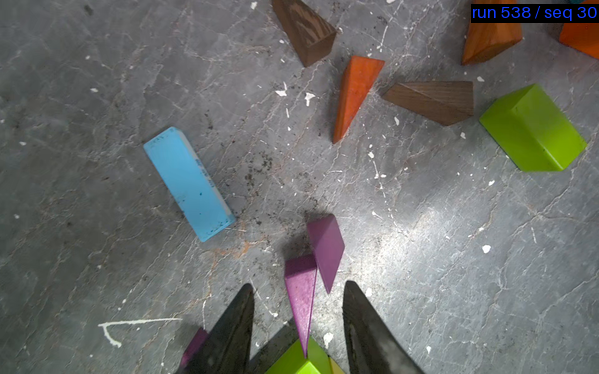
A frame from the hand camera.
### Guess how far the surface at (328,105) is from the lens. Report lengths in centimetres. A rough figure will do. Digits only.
18

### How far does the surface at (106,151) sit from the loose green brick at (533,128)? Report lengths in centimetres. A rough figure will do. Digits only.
34

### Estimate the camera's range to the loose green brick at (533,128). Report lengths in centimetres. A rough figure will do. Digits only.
16

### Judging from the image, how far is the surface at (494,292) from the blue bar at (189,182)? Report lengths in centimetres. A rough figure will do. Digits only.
28

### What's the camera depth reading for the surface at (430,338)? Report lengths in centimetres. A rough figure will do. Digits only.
18

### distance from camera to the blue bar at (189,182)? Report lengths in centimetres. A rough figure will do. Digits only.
16

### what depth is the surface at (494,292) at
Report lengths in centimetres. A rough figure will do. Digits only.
19

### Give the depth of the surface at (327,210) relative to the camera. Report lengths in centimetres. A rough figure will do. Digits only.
18

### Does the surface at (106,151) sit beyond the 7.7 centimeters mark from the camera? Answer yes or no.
yes

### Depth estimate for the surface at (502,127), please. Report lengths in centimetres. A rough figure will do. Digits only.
17

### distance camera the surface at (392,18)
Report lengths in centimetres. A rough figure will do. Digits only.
19

